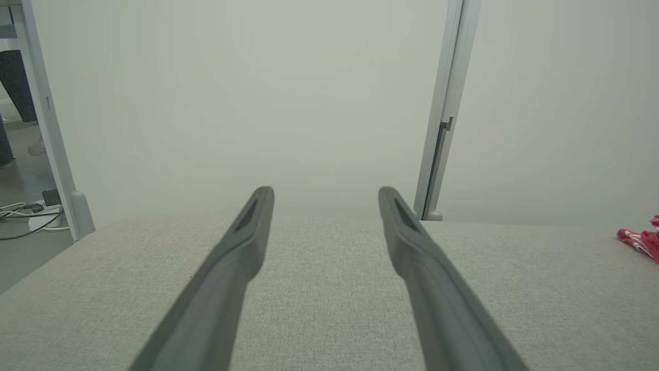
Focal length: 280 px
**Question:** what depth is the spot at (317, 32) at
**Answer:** 62.4 centimetres

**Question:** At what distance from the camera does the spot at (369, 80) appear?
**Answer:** 66.0 centimetres

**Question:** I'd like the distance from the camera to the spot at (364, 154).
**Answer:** 73.5 centimetres

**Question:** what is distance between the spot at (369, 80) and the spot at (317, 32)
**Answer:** 16.5 centimetres

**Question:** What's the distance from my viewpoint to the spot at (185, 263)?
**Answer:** 35.5 centimetres

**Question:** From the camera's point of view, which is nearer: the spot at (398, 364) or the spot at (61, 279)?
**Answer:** The spot at (398, 364)

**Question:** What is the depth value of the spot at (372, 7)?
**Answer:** 59.8 centimetres

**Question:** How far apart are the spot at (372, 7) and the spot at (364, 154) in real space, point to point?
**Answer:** 34.9 centimetres

